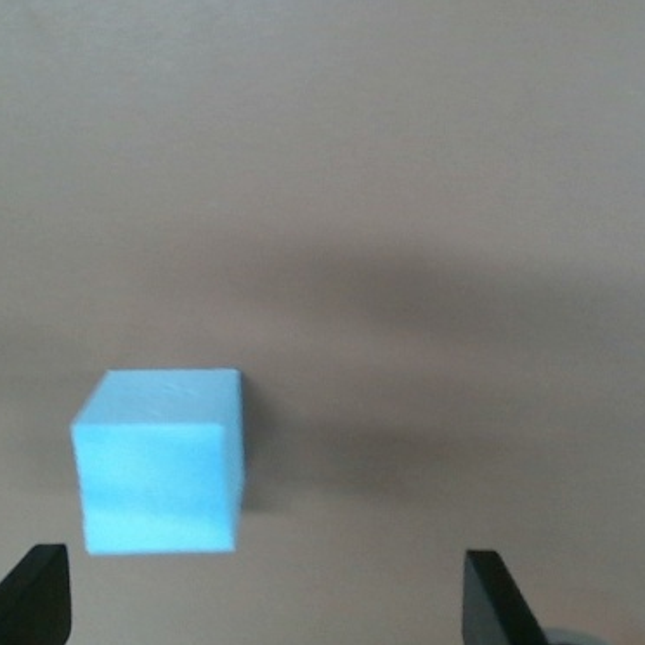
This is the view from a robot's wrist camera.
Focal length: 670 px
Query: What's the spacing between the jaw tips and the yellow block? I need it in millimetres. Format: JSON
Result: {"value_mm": null}
Query: Is the blue block at (158, 463) on the left or right of the gripper as seen in the photo? Format: JSON
Result: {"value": "left"}
